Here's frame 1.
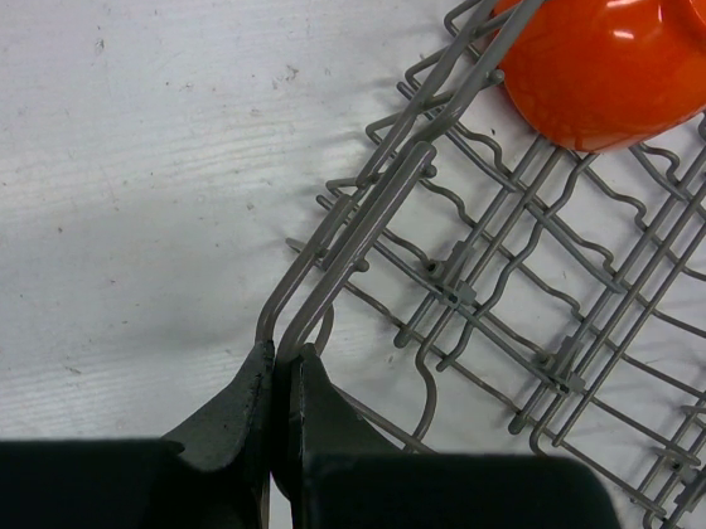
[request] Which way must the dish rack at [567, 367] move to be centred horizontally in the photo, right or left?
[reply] left
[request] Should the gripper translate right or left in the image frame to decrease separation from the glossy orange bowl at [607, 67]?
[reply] right
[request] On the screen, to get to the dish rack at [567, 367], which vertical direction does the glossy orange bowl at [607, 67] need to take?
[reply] down
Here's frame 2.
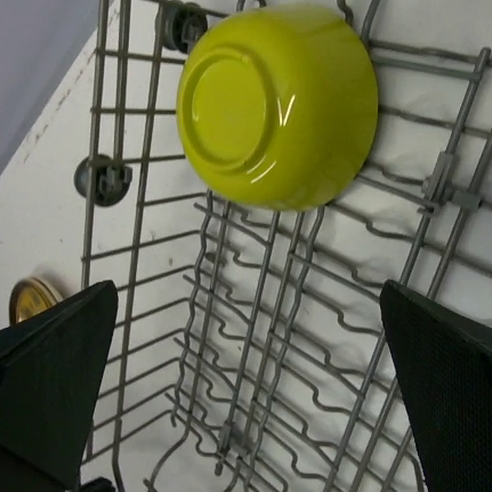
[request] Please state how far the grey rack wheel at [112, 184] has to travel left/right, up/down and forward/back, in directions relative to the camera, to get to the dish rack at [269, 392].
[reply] right 3.6 in, down 5.3 in and forward 2.1 in
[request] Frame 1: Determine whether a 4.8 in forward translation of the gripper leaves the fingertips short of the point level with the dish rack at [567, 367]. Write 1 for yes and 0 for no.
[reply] 0
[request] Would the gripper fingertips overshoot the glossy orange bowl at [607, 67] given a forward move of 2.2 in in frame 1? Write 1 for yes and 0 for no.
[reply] 0
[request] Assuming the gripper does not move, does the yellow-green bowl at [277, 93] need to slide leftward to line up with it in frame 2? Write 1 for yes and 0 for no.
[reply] 1
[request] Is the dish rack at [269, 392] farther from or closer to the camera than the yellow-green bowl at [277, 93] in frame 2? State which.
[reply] farther
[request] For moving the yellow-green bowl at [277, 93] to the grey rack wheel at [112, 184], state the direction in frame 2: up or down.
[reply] down
